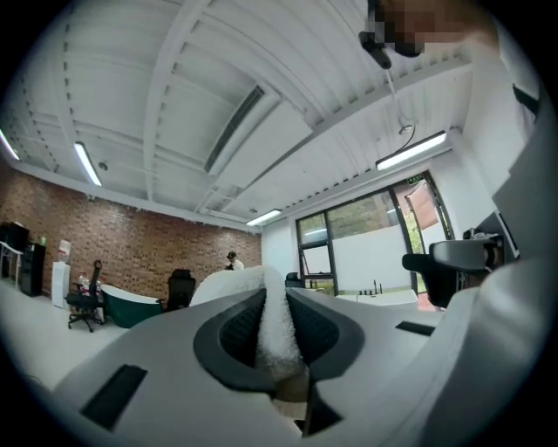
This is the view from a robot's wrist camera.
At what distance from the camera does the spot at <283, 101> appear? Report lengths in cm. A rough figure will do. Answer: 93
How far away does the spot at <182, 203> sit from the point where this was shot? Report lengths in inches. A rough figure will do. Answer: 120
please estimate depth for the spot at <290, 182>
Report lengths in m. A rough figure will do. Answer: 2.71
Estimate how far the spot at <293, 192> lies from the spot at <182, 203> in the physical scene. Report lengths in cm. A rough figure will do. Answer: 295
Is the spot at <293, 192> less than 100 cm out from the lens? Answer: No.
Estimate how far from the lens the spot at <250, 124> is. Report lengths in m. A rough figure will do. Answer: 1.15
